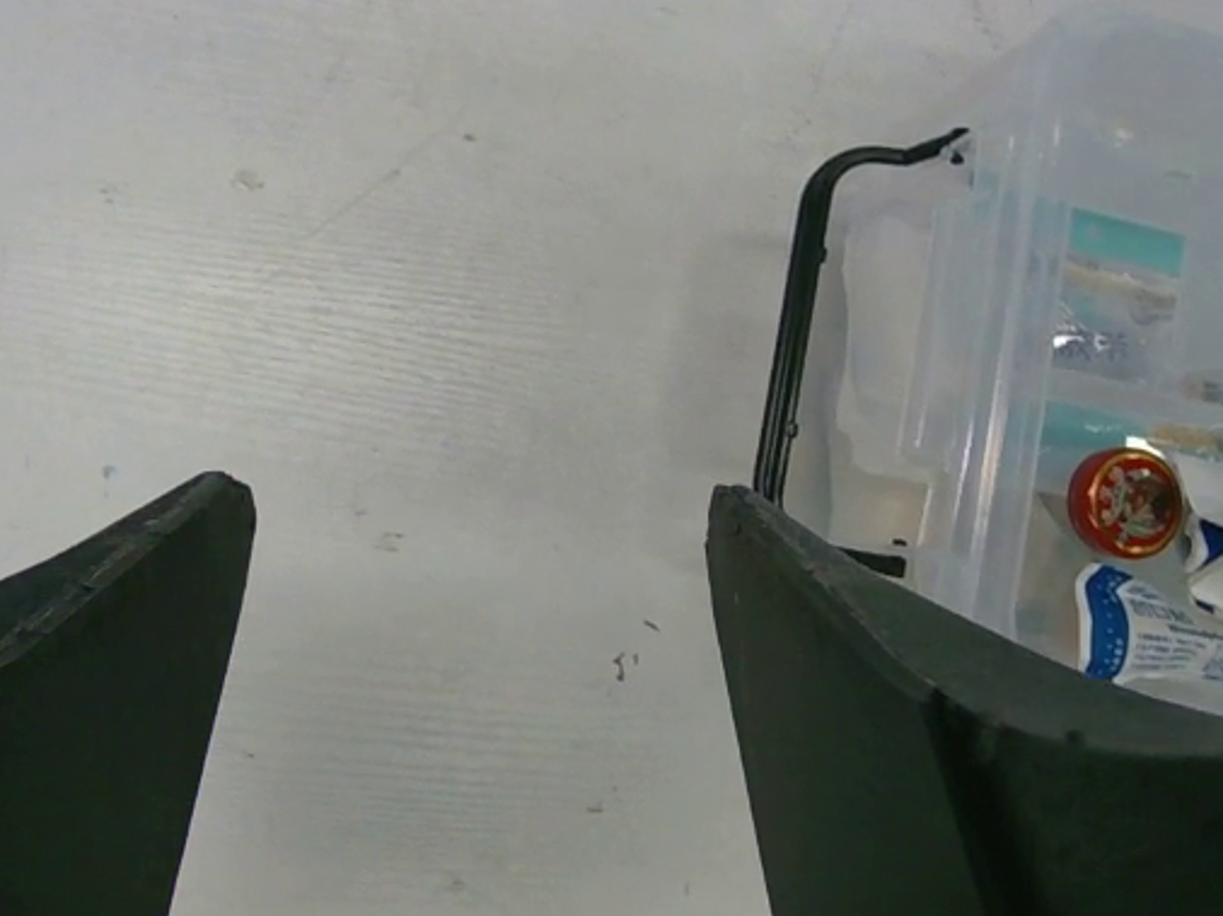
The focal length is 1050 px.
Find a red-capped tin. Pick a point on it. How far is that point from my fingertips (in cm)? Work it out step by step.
Where the fingertips would meet: at (472, 502), depth ≈ 14.9 cm
Red-capped tin: at (1122, 484), depth ≈ 23.8 cm
Forward = object depth - fingertip depth = 23.8 - 14.9 = 8.9 cm
Right of the fingertips ≈ 14.6 cm
Down from the fingertips ≈ 0.6 cm
Straight-line distance = sqrt(forward^2 + right^2 + down^2) = sqrt(8.9^2 + 14.6^2 + 0.6^2) = 17.1 cm
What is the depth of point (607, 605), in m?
0.331
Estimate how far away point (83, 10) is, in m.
0.322
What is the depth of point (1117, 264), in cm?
23.3
